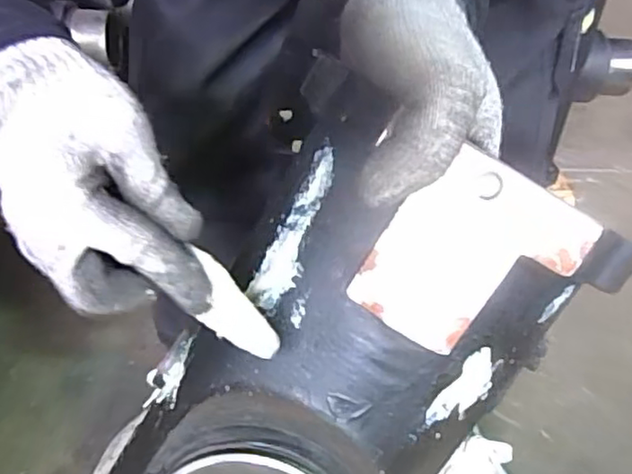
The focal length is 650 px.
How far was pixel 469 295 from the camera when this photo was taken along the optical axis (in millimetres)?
283

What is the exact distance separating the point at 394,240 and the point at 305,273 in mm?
51

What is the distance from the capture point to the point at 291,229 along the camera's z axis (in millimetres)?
321

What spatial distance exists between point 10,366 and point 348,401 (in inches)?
28.78

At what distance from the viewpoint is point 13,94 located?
1.009ft

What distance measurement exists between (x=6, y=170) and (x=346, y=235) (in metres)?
0.168

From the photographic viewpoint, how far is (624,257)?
304mm

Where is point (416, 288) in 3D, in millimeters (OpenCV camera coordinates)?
(44, 23, 284)

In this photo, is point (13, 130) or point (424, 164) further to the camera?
point (13, 130)

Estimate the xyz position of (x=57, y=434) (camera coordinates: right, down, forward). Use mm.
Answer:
(-317, 242, 796)

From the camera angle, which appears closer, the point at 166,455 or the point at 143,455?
the point at 166,455

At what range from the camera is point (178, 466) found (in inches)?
11.50

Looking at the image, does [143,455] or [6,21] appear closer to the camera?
[6,21]

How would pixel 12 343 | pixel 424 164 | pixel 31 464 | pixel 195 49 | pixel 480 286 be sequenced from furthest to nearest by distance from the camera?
1. pixel 12 343
2. pixel 31 464
3. pixel 195 49
4. pixel 480 286
5. pixel 424 164

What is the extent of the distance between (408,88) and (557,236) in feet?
0.294

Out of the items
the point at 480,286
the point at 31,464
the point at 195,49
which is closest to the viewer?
the point at 480,286

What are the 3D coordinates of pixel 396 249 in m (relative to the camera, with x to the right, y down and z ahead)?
(0.035, 0.005, 0.282)

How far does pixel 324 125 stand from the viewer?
12.73 inches

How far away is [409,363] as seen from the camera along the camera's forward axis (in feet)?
0.987

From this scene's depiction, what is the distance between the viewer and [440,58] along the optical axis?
24.9 cm

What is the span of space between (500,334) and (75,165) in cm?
21.3

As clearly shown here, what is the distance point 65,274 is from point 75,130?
69 millimetres

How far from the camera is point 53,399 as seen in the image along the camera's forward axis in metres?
0.838
